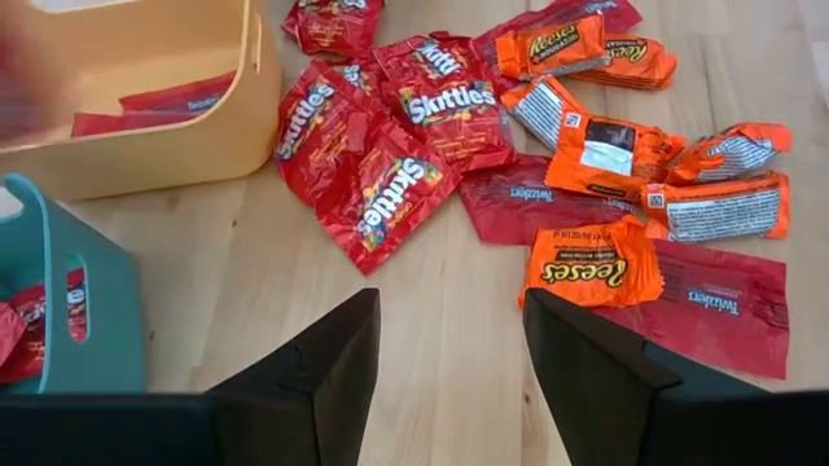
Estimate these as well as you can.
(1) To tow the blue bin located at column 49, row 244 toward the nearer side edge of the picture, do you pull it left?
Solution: yes
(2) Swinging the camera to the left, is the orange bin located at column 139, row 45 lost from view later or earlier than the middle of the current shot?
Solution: later
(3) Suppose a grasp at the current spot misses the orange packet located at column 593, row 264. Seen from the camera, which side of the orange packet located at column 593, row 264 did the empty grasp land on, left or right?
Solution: left
